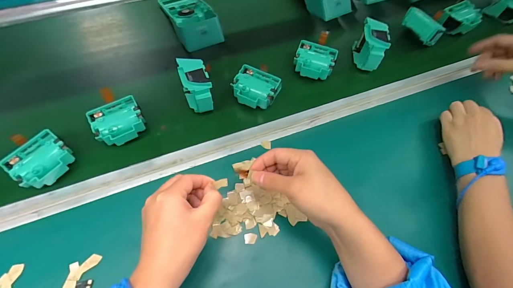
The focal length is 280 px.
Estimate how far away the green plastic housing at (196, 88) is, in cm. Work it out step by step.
Opposite edges: (189, 58), (204, 112)
Actual size ≈ 9.3 cm
Apparent size = √((204 − 189)² + (112 − 58)²) = 56 px
Distance from the camera = focal length × actual size / apparent size = 280 × 9.3 / 56 = 46.5 cm
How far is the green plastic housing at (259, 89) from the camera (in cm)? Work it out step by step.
Opposite edges: (233, 78), (276, 96)
Actual size ≈ 8.2 cm
Apparent size = √((276 − 233)² + (96 − 78)²) = 47 px
Distance from the camera = focal length × actual size / apparent size = 280 × 8.2 / 47 = 48.9 cm
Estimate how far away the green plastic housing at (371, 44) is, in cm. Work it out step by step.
Opposite edges: (382, 22), (360, 69)
Actual size ≈ 10.0 cm
Apparent size = √((382 − 360)² + (69 − 22)²) = 52 px
Distance from the camera = focal length × actual size / apparent size = 280 × 10.0 / 52 = 53.8 cm
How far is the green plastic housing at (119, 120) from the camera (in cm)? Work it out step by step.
Opposite edges: (91, 131), (141, 111)
Actual size ≈ 8.6 cm
Apparent size = √((141 − 91)² + (131 − 111)²) = 54 px
Distance from the camera = focal length × actual size / apparent size = 280 × 8.6 / 54 = 44.6 cm
